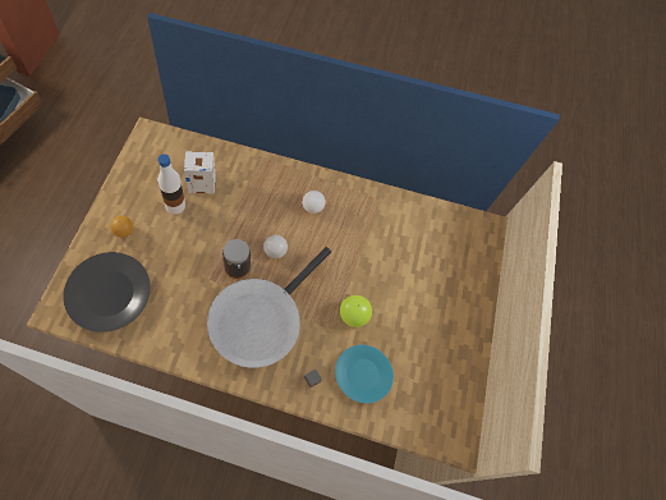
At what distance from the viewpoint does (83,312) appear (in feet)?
4.280

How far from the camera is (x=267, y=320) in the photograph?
1.377m

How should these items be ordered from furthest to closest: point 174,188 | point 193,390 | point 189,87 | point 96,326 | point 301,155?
point 193,390 → point 301,155 → point 189,87 → point 174,188 → point 96,326

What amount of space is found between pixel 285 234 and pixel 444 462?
0.717 metres

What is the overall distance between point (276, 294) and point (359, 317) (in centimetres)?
22.9

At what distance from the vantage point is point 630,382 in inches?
93.37

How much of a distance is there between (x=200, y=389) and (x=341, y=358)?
0.966 meters

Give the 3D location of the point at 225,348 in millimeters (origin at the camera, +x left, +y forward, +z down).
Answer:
(278, 1323, 255)

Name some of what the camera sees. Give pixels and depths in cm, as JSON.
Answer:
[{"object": "bottle", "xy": [170, 186], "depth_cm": 135.7}, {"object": "box", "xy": [200, 171], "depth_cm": 142.8}, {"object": "plate", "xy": [106, 292], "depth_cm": 134.4}]

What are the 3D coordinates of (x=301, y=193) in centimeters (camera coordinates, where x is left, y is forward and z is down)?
(9.8, 157.3, -17.0)

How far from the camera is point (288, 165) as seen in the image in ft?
5.292

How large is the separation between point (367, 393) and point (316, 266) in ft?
1.151

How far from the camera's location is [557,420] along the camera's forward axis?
2.251 metres

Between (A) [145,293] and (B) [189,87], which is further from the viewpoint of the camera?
(B) [189,87]

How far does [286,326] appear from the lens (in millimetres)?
1378

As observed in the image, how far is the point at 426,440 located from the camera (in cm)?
130.8

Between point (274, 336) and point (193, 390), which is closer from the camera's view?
point (274, 336)

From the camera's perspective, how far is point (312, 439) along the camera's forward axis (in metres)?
2.063
